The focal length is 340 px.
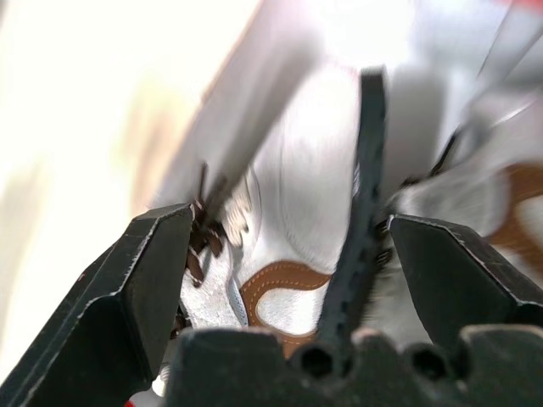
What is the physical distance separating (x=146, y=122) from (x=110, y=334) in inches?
7.51

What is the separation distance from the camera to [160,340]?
7.1cm

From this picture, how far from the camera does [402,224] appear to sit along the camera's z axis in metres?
0.10

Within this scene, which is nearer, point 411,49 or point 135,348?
point 135,348

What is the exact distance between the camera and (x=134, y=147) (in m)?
0.23

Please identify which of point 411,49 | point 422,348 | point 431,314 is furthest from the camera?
point 411,49

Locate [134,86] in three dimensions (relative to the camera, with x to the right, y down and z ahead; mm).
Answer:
(-93, -79, 233)

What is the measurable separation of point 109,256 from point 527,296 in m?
0.08

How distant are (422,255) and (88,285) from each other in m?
0.08

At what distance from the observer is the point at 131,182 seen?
22.6 centimetres

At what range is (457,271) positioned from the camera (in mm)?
73

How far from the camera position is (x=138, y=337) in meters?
0.06

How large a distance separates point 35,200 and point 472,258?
29.4cm

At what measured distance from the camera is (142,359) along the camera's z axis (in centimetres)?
6.5

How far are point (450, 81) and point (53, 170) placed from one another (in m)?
0.27

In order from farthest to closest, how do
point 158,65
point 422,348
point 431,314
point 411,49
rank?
point 158,65 → point 411,49 → point 431,314 → point 422,348

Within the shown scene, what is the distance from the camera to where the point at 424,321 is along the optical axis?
85 mm

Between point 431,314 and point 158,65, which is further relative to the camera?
point 158,65

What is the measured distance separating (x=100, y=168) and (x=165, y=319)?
196 mm

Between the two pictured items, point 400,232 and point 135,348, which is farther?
point 400,232

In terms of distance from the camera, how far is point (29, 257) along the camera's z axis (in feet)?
0.85

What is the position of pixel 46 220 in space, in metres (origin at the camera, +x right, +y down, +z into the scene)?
(-0.170, 0.016, 0.254)

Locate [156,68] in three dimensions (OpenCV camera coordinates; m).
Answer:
(-0.075, -0.090, 0.226)
